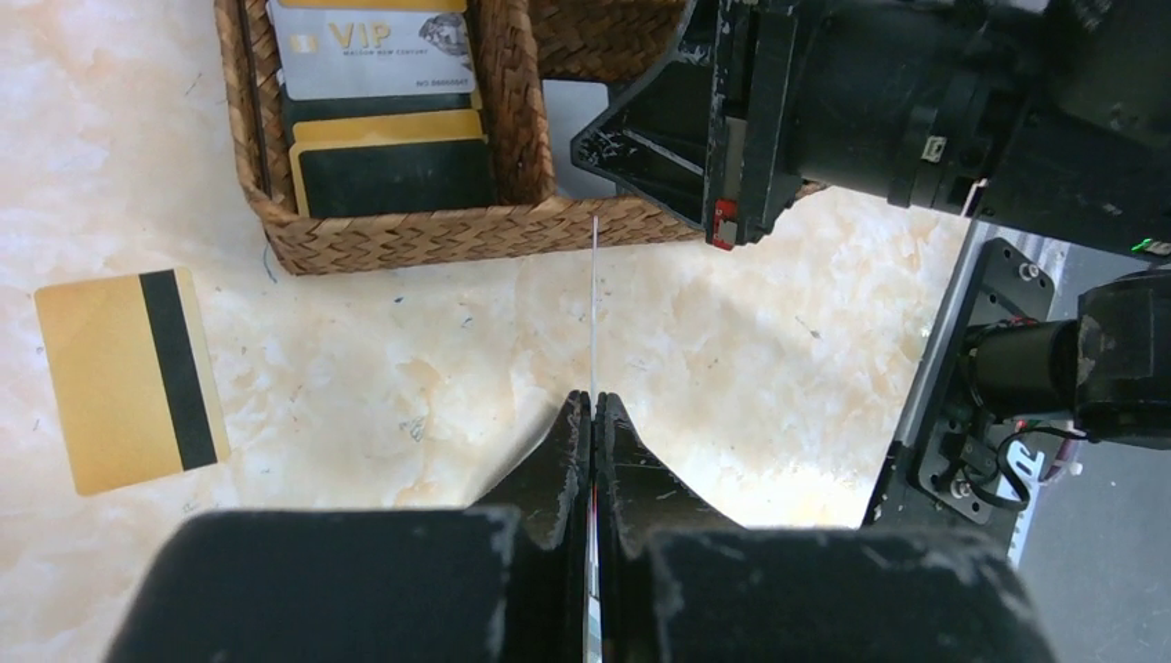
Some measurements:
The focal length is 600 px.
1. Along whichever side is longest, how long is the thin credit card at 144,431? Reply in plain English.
I make the thin credit card at 144,431 about 8.5 centimetres.
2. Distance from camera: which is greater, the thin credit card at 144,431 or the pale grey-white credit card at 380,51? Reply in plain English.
I'd go with the pale grey-white credit card.
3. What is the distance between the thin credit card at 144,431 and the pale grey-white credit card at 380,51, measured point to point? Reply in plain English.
About 19.7 centimetres apart.
